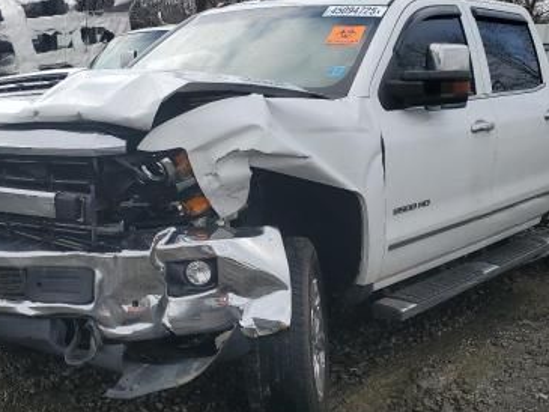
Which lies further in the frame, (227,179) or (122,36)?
(122,36)

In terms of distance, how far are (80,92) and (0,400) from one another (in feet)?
5.34

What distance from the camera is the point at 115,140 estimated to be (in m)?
2.62

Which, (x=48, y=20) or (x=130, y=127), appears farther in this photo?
(x=48, y=20)

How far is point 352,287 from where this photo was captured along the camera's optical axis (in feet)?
11.6

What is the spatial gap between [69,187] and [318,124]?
1046 millimetres

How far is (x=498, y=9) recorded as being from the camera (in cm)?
504

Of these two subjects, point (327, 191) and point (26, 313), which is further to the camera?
point (327, 191)

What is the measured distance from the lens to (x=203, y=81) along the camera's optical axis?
2.81 m

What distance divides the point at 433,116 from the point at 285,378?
1702 mm

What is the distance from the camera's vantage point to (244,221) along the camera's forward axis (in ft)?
9.85

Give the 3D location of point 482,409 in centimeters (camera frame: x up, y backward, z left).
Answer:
(-96, -356, -98)

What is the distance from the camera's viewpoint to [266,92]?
10.1 feet

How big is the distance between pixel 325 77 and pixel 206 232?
1.27 m

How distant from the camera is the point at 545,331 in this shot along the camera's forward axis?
15.3ft

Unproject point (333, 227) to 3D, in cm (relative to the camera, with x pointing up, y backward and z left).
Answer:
(-10, -349, -27)

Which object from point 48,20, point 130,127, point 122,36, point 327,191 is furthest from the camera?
point 48,20

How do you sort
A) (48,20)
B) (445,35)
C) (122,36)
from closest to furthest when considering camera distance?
(445,35), (122,36), (48,20)

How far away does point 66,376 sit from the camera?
3.73 m

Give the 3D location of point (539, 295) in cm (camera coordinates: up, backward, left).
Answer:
(-64, -543, -189)

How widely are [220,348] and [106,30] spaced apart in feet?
39.0

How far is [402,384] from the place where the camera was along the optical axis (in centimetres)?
382

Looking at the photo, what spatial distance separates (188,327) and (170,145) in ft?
2.12
